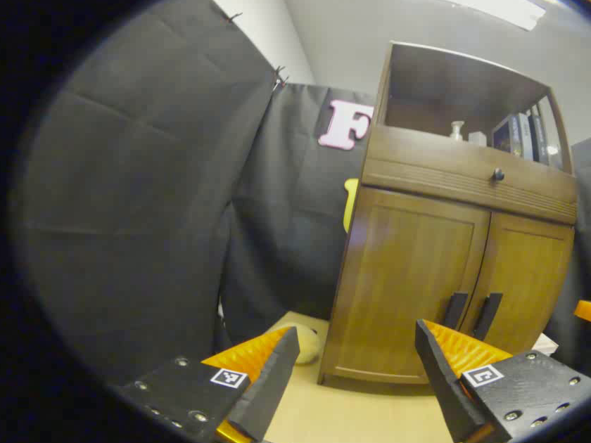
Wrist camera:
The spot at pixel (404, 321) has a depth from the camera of 43 cm.
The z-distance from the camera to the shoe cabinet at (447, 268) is 39 cm.
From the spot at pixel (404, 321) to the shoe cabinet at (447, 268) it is 17 cm.
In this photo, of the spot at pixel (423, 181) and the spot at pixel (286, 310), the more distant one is the spot at pixel (286, 310).
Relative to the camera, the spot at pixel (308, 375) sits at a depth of 54 cm.
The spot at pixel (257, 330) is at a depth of 110 cm.
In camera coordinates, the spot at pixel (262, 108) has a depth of 110 cm.
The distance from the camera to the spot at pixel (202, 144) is 82 cm.
